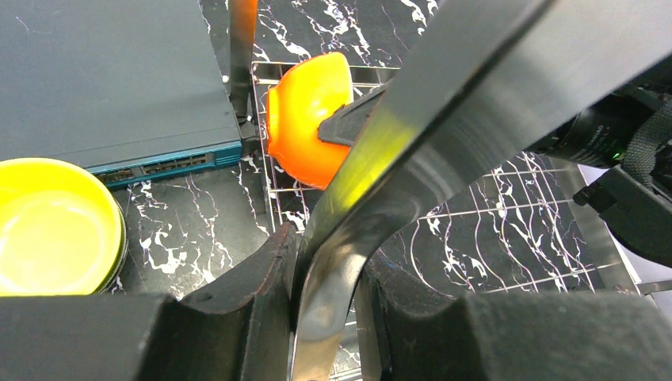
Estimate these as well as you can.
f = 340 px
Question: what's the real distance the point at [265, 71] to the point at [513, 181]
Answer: about 35.5 centimeters

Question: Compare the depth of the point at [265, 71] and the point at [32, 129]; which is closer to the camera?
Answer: the point at [32, 129]

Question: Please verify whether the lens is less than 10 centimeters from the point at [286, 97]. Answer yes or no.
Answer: no

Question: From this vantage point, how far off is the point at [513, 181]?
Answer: about 46.4 centimeters

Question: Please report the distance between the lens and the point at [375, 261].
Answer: about 10.2 centimeters

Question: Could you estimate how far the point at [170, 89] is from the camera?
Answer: about 32.0 centimeters

